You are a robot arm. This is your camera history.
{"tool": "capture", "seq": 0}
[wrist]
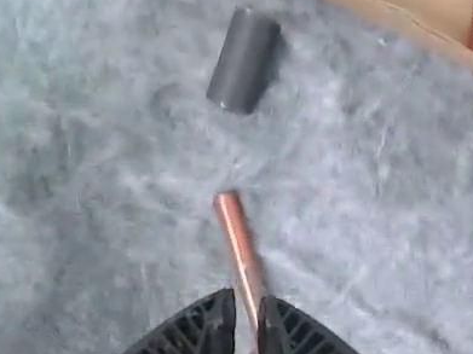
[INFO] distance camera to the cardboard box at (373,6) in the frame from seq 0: 188 mm
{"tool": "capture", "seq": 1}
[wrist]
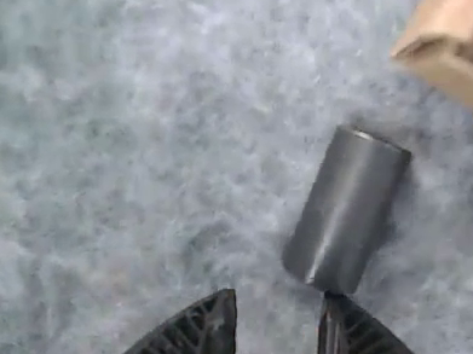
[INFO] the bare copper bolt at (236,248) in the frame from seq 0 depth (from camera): 222 mm
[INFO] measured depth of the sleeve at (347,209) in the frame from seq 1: 127 mm
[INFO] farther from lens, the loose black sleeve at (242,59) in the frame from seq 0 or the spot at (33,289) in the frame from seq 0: The spot at (33,289) in the frame from seq 0
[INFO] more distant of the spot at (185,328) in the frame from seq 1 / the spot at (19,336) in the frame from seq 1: The spot at (19,336) in the frame from seq 1
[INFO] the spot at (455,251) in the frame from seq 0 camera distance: 218 mm
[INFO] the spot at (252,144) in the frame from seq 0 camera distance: 226 mm
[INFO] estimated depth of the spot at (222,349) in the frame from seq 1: 115 mm
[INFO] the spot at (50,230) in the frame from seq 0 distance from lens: 243 mm
